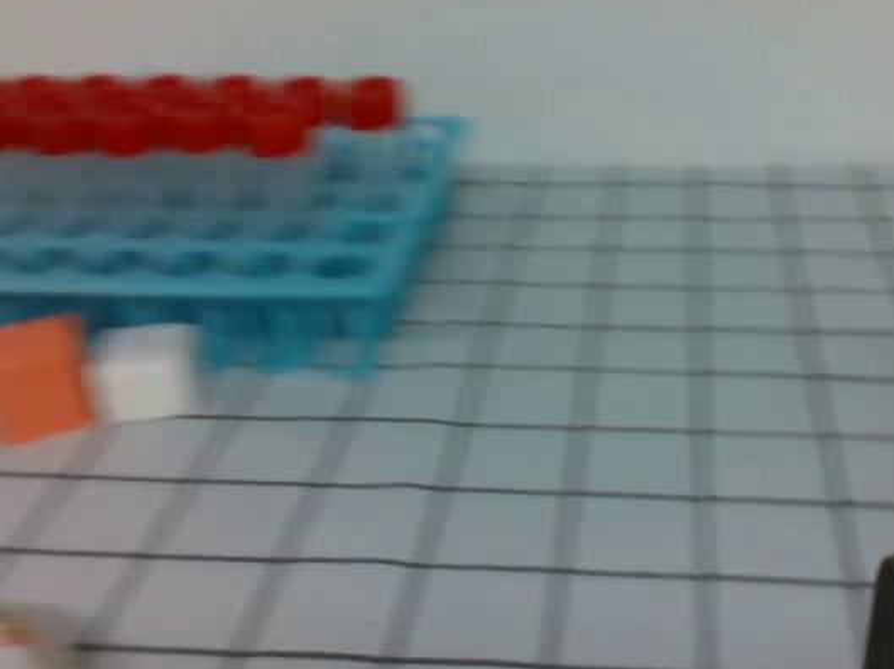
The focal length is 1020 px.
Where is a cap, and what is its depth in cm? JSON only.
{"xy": [377, 97], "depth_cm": 42.6}
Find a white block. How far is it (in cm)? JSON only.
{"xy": [141, 379], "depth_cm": 38.4}
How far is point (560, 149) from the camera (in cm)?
58.9
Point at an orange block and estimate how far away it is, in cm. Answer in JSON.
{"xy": [43, 391], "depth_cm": 37.6}
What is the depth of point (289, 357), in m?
0.41
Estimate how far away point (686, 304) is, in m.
0.46
